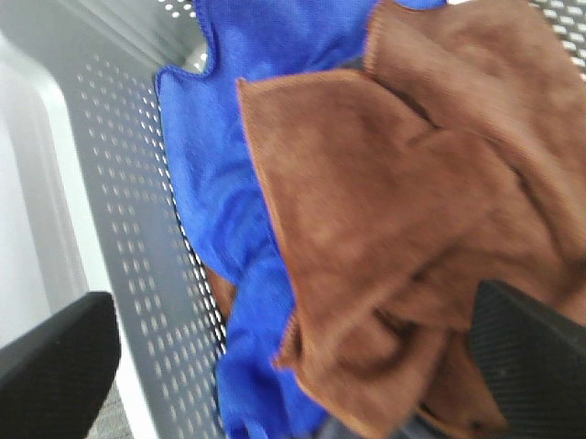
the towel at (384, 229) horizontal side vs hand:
Right.
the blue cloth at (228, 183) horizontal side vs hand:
Left.
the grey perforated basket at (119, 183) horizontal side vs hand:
Left.
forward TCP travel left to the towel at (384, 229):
0.13 m.
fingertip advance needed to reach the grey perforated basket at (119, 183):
0.14 m.
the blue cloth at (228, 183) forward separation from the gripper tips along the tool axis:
0.18 m.
